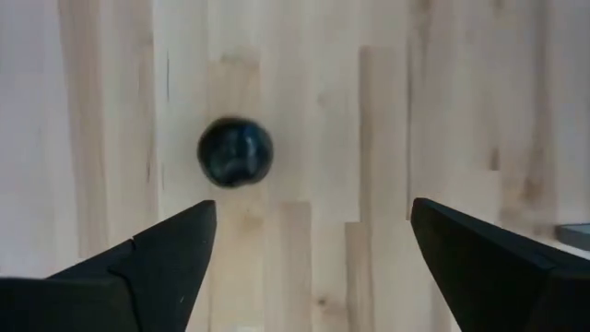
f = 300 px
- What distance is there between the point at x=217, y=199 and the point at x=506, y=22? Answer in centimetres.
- Approx. 30.5 centimeters.
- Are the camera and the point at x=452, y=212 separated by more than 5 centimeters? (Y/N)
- Y.
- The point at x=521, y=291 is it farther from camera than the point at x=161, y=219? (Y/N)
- N.
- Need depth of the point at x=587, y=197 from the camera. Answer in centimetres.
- Approx. 28.0 centimeters.
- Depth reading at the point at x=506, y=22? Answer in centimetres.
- Approx. 26.9 centimeters.
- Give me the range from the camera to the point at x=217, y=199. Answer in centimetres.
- Approx. 26.5 centimeters.
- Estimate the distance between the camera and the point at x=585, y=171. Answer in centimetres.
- Approx. 27.9 centimeters.
